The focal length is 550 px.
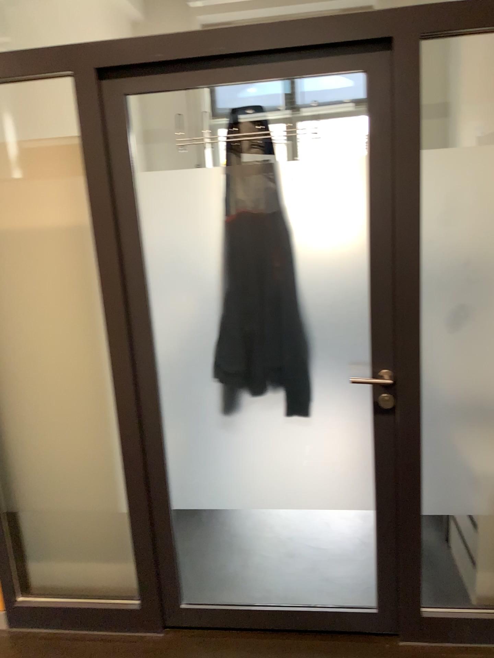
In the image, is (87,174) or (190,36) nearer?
(190,36)

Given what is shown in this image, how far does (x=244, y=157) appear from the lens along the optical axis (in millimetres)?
1809

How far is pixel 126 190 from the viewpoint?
179 centimetres

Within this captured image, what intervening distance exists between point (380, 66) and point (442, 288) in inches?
27.5

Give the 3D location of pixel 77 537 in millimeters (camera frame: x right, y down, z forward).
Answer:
(-693, 886, 2242)

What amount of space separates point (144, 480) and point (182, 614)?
1.95 feet

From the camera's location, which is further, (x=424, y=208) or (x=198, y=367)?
(x=198, y=367)

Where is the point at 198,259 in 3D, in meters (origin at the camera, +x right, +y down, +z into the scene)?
(-0.16, -0.21, 1.83)

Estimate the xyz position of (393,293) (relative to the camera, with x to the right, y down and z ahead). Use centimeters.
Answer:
(47, -9, 174)

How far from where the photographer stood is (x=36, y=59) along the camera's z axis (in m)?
1.70

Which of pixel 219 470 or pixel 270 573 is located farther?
pixel 270 573

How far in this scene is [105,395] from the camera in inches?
78.9

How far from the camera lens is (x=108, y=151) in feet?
5.78

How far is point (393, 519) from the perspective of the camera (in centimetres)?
192

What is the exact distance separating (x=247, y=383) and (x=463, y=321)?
2.48 ft

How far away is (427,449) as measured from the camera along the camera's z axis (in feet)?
6.19

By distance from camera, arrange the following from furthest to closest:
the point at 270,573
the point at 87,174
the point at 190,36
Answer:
1. the point at 270,573
2. the point at 87,174
3. the point at 190,36

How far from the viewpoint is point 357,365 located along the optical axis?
1863mm

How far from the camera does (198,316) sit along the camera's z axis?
1879mm

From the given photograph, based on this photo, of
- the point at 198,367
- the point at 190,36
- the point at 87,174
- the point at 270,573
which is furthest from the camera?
the point at 270,573

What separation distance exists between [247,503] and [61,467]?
2.48ft

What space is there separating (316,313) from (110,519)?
46.7 inches

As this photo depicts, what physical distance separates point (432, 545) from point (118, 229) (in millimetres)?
1864
